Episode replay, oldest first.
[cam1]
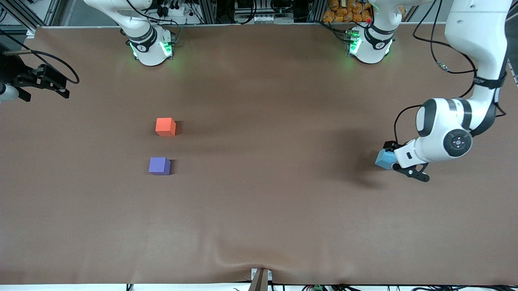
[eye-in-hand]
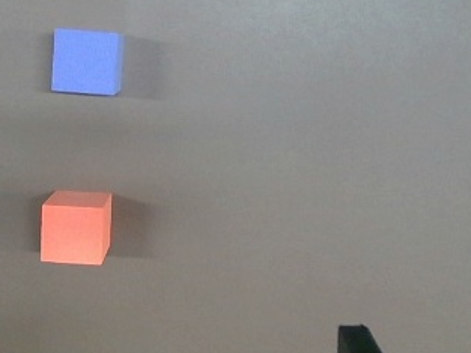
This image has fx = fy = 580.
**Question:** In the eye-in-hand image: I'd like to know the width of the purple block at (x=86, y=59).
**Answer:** 6.8 centimeters.

